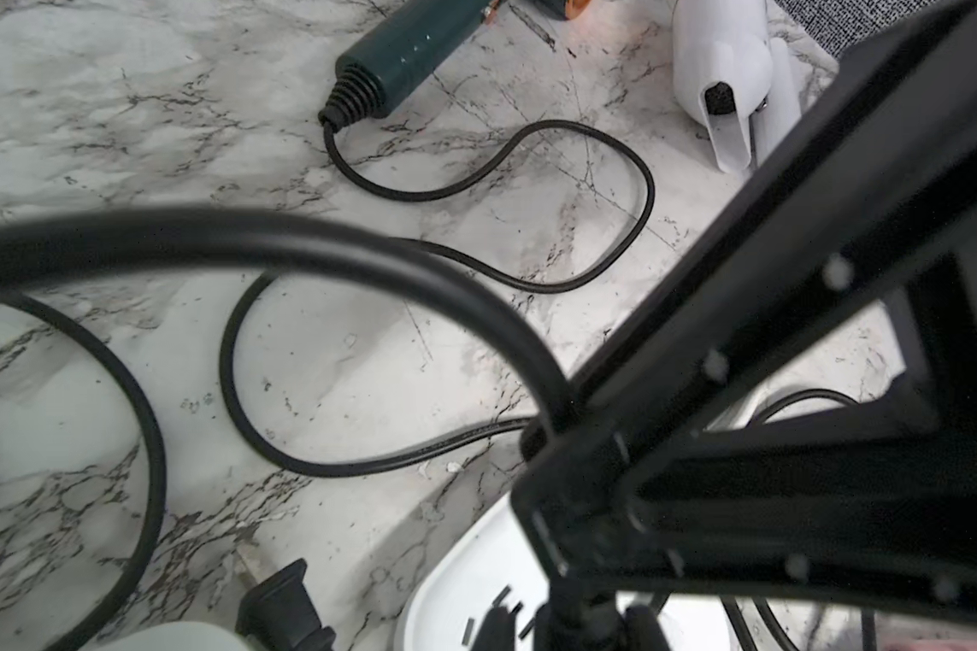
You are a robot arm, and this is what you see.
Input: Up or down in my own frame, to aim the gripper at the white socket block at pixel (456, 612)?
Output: Shift down.
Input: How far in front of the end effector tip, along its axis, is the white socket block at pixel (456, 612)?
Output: 54 mm from the fingertips.
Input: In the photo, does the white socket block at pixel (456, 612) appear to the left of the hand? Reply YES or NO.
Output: YES.
